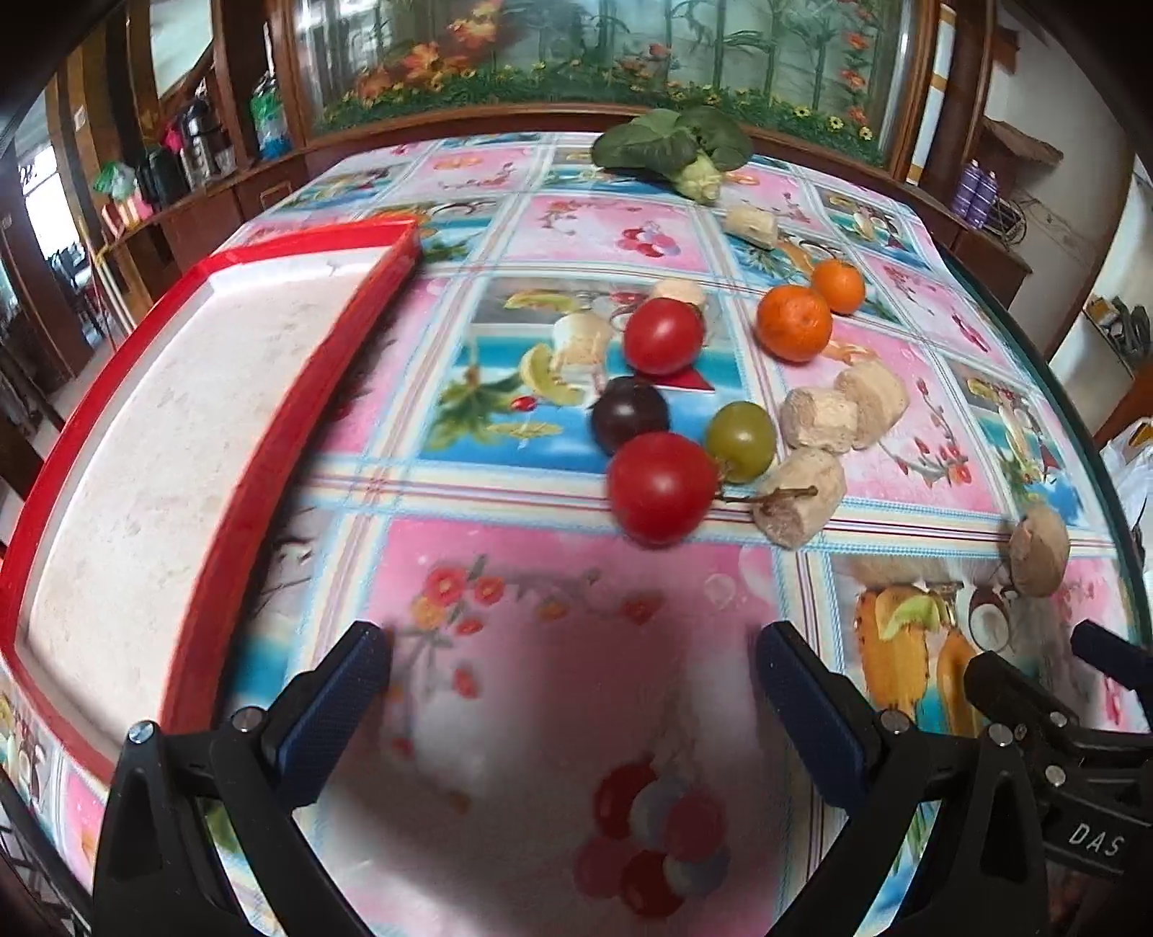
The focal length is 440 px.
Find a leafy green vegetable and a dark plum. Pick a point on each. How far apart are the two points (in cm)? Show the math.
Leafy green vegetable: at (669, 148), depth ≈ 27.3 cm
Dark plum: at (631, 413), depth ≈ 13.0 cm
Difference across the image ≈ 26.7 cm
Depth difference = 27.3 - 13.0 = 14.3 cm
Total distance = √(difference across the image² + depth difference²) = √(26.7² + 14.3²) = 30.3 cm
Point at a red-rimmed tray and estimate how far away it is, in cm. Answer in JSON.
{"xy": [302, 403], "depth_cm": 12.9}
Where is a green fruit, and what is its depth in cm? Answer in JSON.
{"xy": [741, 440], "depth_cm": 12.8}
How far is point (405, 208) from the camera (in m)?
0.29
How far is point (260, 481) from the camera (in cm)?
11.1
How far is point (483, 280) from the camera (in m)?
0.21
